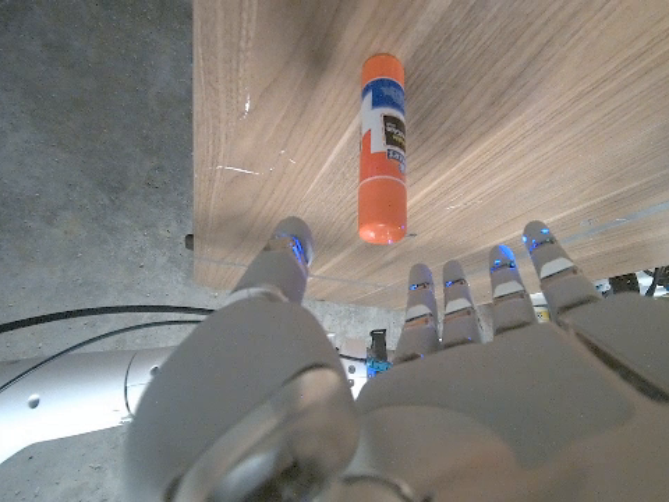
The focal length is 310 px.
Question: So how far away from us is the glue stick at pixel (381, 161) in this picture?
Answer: 16.6cm

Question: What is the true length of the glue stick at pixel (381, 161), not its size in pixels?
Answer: 10.6cm

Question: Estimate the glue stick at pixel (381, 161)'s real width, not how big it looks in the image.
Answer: 2.4cm

